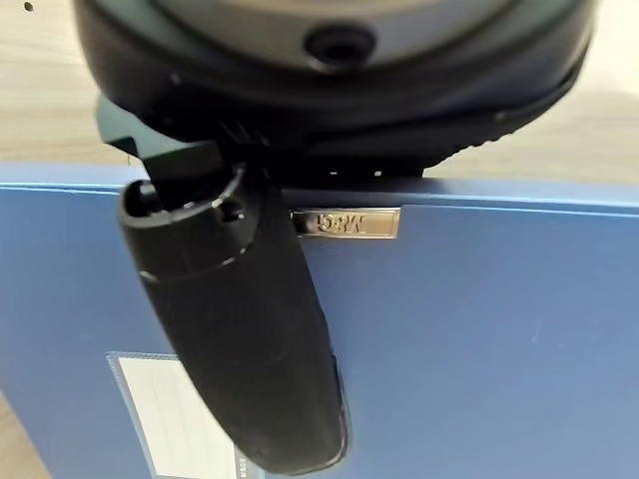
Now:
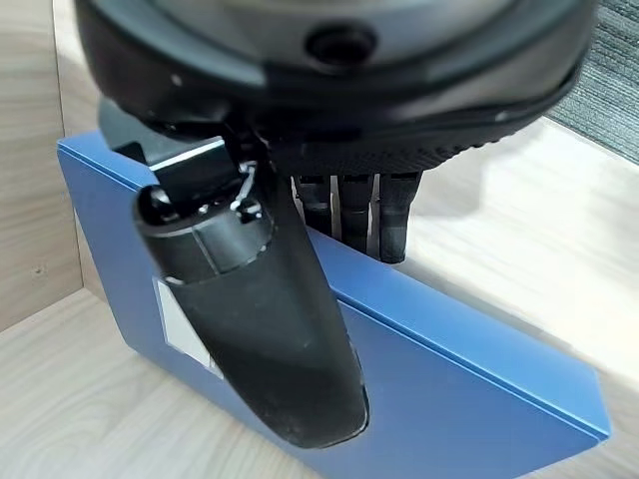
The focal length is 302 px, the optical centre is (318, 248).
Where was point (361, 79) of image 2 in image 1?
on the gripper
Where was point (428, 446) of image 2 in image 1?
out of view
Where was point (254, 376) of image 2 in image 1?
on the gripper
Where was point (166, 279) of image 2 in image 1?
on the gripper
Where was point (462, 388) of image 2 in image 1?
out of view
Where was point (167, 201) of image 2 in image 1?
on the gripper
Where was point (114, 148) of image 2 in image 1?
on the gripper
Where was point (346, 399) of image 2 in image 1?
on the gripper
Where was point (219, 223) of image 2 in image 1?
moved
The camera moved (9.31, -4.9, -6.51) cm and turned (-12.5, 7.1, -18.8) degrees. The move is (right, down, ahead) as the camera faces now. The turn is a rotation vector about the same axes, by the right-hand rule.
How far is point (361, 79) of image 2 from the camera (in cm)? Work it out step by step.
Match in image 1: it moves with the camera, so can't triangulate
Estimated depth ≈ 5.0 cm
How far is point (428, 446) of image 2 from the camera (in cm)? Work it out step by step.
Match in image 1: out of view, so can't triangulate
Estimated depth ≈ 15.8 cm
